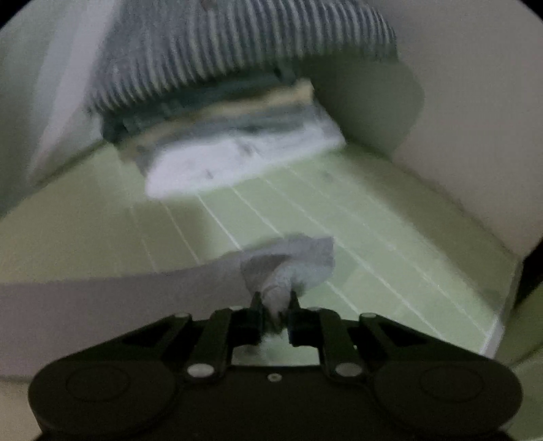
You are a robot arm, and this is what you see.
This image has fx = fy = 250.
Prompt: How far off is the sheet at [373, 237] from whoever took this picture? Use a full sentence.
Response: From the lens, the sheet at [373, 237] is about 0.230 m away.

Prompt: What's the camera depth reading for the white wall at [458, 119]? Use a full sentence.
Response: Measured from the camera, the white wall at [458, 119] is 0.209 m away.

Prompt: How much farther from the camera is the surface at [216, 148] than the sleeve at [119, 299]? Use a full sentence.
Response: The camera's distance to the surface at [216, 148] is greater than its distance to the sleeve at [119, 299] by 0.081 m.

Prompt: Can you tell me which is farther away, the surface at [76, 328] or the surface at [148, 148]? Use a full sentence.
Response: Comparing the surface at [76, 328] with the surface at [148, 148], the object at greater depth is the surface at [148, 148].

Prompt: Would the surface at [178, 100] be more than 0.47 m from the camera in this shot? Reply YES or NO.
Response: NO.

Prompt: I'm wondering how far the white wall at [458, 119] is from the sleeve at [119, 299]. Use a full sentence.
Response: The white wall at [458, 119] lies at a distance from the sleeve at [119, 299] of about 0.391 m.

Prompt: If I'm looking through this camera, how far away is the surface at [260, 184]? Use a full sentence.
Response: Relative to the camera, the surface at [260, 184] sits at a depth of 0.283 m.

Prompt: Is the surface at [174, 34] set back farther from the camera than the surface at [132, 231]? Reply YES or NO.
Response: NO.

